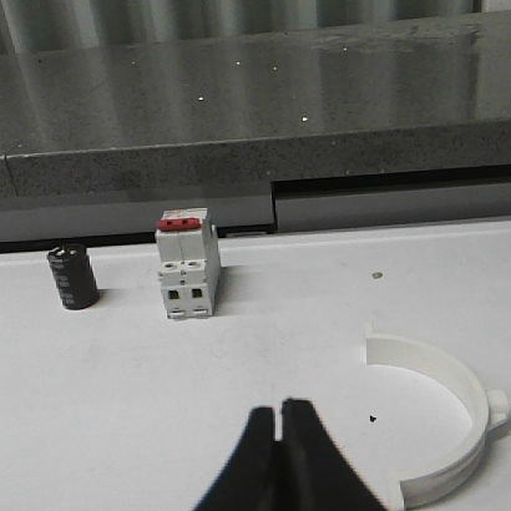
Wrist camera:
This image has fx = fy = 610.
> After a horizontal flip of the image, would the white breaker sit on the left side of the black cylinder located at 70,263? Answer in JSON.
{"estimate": "yes"}
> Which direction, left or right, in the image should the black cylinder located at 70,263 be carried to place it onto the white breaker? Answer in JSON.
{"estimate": "right"}
